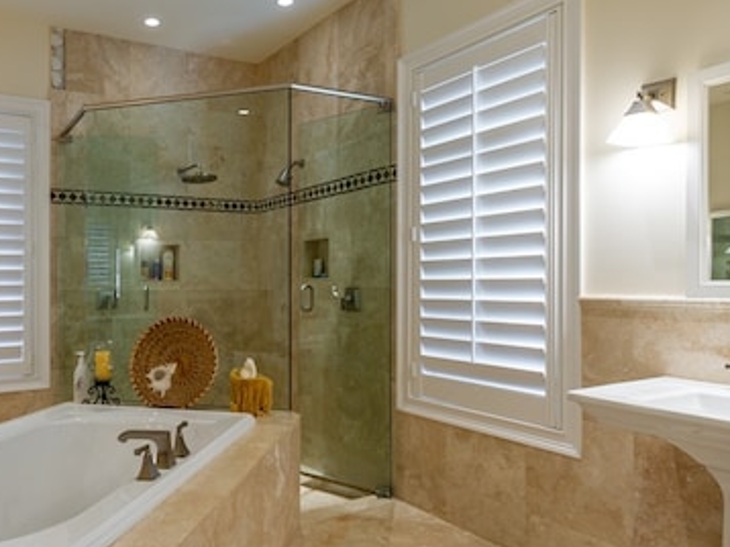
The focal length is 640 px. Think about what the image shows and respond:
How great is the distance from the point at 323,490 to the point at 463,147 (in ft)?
6.15

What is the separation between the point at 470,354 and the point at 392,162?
1050mm

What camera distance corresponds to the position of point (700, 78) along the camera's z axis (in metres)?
2.04

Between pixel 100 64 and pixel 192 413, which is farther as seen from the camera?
pixel 100 64

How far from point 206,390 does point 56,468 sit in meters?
0.73

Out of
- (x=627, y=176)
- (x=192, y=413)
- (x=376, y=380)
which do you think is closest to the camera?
(x=627, y=176)

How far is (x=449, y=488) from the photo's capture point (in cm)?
289

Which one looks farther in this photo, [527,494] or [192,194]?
[192,194]

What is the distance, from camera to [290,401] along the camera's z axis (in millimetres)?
3428

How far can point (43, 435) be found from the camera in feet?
8.23

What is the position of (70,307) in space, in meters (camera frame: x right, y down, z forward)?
(-1.67, 0.19, 3.53)

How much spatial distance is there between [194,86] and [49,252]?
139 cm

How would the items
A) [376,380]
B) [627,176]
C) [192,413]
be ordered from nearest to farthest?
[627,176] < [192,413] < [376,380]

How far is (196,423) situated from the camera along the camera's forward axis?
2610 millimetres

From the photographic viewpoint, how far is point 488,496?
270 centimetres

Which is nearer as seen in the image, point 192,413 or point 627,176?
point 627,176

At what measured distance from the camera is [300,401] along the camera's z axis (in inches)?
137

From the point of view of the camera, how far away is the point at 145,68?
3.90 meters

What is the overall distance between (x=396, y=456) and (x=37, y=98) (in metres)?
2.78

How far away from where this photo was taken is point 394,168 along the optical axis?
3212 millimetres

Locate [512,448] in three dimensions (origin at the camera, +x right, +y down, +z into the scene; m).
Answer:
(0.58, 0.70, 2.60)

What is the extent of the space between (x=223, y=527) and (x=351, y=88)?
2.48 meters

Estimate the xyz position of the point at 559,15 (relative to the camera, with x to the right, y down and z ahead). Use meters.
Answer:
(0.71, -0.95, 2.45)
